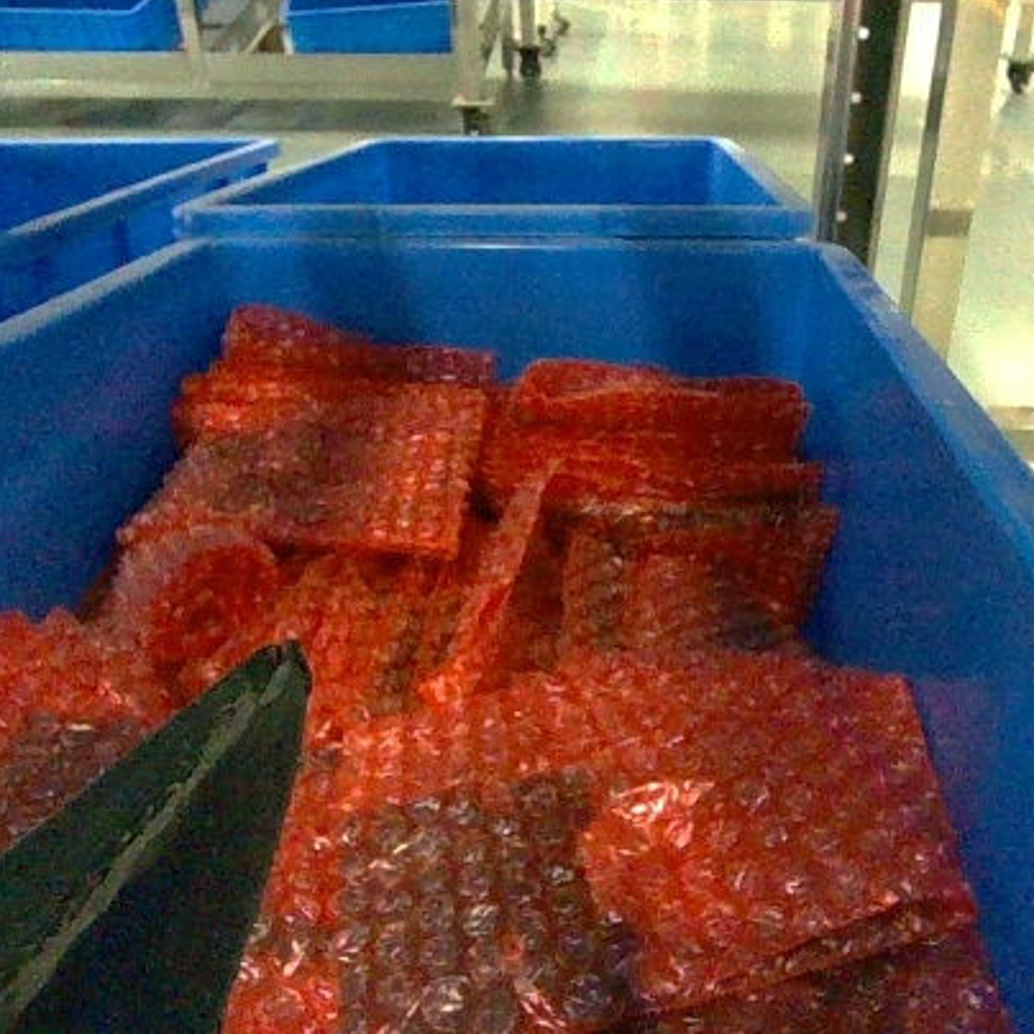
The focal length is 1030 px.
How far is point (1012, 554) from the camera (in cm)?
23.8
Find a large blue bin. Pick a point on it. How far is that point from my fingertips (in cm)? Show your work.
Where the fingertips would meet: pixel (710, 674), depth ~ 10.1 cm
Large blue bin: pixel (597, 177), depth ~ 98.0 cm
Forward = object depth - fingertip depth = 98.0 - 10.1 = 87.9 cm
Right of the fingertips ~ -3.0 cm
Down from the fingertips ~ -27.5 cm
Total distance = sqrt(forward**2 + right**2 + down**2) = sqrt(87.9**2 + (-3.0)**2 + (-27.5)**2) = 92.2 cm
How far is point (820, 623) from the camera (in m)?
0.45
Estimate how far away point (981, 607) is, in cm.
25.4
